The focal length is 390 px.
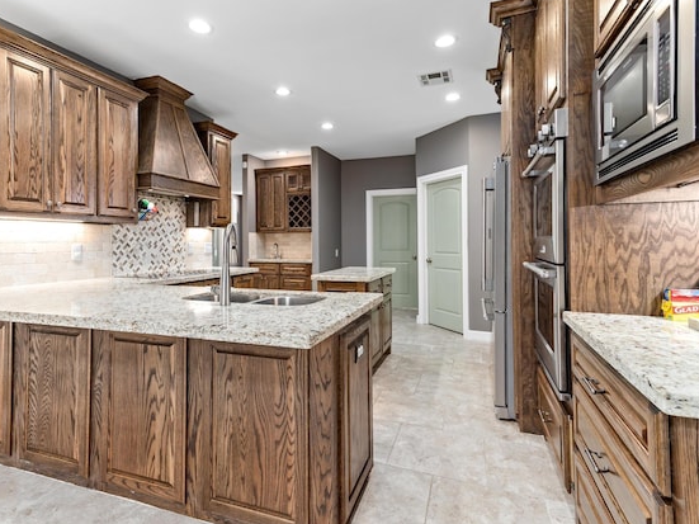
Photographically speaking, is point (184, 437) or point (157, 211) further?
point (157, 211)

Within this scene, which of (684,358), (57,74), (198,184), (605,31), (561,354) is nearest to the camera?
(684,358)

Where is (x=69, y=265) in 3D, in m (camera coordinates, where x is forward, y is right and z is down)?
(2.95, -2.20, 0.03)

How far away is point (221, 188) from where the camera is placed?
4262mm

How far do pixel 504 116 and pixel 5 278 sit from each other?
3635mm

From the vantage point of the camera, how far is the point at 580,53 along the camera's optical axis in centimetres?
162

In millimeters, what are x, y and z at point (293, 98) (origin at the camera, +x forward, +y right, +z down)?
(4008, -585, -1696)

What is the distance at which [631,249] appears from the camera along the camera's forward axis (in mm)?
1542

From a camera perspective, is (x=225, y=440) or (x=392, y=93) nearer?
(x=225, y=440)

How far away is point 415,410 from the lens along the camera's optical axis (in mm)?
2799

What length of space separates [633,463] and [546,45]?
191 centimetres

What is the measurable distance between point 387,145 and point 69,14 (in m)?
4.32

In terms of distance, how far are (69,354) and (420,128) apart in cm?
467

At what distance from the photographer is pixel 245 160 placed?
6.60 m

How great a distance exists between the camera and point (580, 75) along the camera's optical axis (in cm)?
162

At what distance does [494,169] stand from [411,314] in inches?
166

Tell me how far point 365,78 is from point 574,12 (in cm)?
221

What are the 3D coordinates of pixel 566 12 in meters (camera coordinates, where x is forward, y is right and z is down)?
(1.63, 0.88, -1.02)

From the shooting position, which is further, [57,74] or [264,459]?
[57,74]

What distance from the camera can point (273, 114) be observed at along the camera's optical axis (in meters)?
4.49

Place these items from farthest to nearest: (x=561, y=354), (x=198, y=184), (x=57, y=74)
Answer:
1. (x=198, y=184)
2. (x=57, y=74)
3. (x=561, y=354)

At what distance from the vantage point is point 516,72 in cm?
244

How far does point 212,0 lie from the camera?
2363 mm
